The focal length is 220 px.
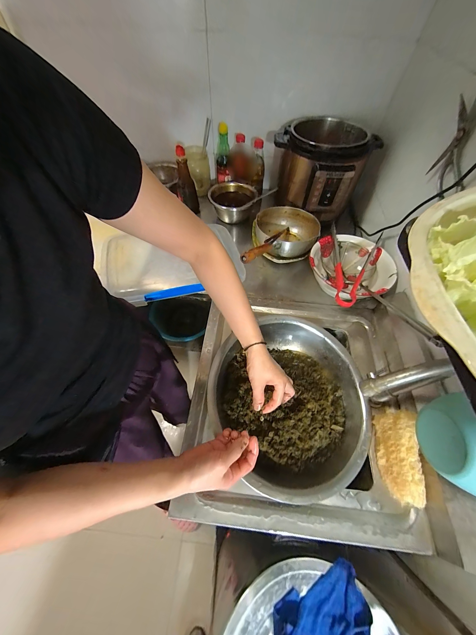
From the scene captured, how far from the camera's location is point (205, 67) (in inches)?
25.64

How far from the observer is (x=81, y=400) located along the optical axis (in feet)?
1.10

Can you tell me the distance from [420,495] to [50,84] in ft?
2.31

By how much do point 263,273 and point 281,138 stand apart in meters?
0.41

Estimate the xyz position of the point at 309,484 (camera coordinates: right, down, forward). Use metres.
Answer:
(0.140, 0.327, 0.432)

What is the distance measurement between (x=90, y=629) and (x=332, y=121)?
8.972 ft

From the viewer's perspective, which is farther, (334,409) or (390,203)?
(390,203)

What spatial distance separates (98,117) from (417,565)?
0.87 meters

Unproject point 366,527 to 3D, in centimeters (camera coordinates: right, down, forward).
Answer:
(22.3, 36.4, 38.1)

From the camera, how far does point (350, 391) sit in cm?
50.7

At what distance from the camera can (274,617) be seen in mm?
360

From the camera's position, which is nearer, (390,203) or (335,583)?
(335,583)

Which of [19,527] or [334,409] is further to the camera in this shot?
[334,409]

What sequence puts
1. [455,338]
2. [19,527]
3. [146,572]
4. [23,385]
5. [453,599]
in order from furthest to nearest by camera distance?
[146,572] → [453,599] → [19,527] → [23,385] → [455,338]

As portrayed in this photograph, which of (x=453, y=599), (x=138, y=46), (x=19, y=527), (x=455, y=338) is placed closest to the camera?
(x=455, y=338)

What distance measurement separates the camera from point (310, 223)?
0.74 metres

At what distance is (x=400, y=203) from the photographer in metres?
0.70

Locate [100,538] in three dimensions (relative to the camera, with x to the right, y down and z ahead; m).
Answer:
(-1.141, 1.832, 1.823)

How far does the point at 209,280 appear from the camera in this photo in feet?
1.26

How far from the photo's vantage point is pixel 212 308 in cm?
60.4

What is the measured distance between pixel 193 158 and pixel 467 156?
2.479 ft

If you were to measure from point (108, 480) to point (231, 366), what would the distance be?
0.960 ft

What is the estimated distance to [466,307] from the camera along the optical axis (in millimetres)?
182
